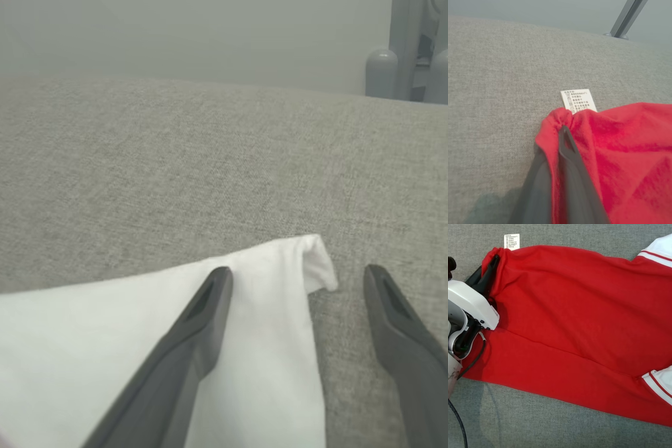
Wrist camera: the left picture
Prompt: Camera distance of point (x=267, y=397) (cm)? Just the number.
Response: 8.1

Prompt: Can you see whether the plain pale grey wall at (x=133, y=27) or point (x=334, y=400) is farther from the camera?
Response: plain pale grey wall at (x=133, y=27)

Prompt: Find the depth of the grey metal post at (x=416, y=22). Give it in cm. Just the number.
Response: 33.3

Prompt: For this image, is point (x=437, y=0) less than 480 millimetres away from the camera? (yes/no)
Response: yes

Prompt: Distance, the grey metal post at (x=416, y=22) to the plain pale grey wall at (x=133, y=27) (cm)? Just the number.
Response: 38.8

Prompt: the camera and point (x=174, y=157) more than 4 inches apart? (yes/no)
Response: yes

